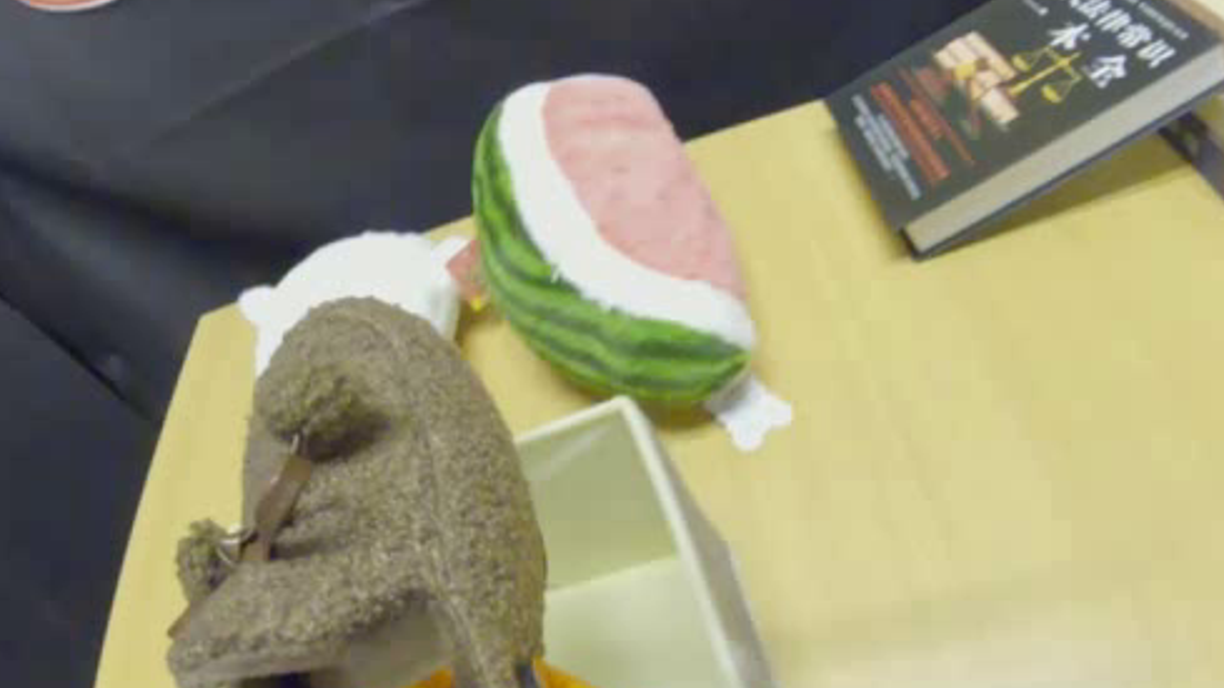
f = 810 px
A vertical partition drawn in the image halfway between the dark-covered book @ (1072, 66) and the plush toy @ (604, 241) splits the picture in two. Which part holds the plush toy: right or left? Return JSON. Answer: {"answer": "left"}
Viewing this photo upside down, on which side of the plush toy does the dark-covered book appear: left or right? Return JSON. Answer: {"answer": "left"}
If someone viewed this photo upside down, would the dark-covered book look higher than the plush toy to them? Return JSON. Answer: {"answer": "no"}
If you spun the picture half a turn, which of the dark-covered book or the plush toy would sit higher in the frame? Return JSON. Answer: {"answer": "the plush toy"}
